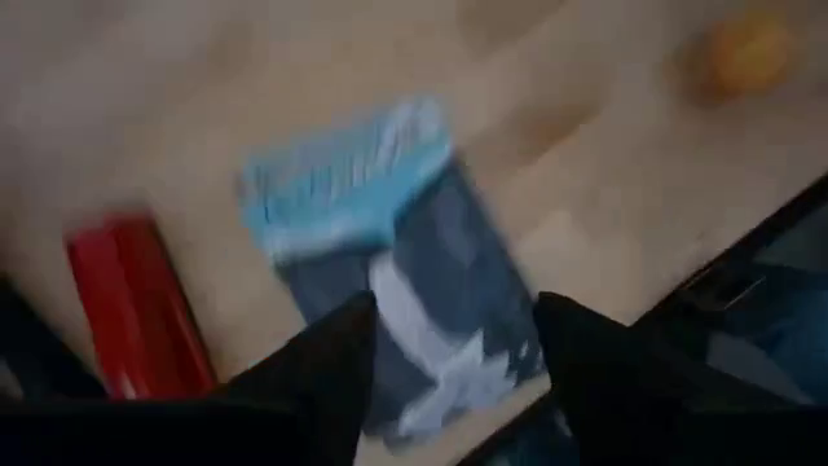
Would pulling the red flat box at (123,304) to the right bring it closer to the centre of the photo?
Yes.
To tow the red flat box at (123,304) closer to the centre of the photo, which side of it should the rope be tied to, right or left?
Right.
